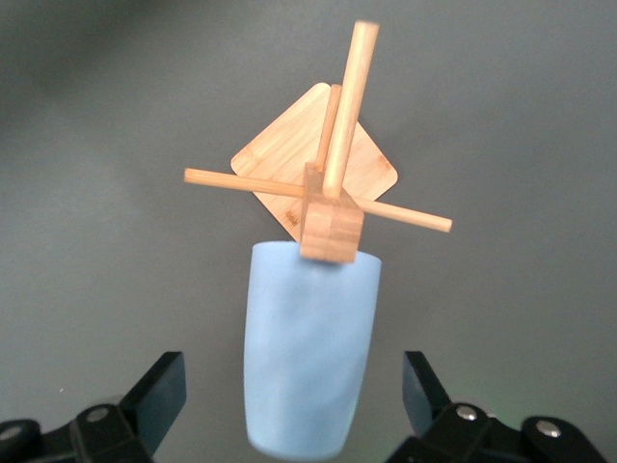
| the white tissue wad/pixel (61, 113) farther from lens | Not visible |
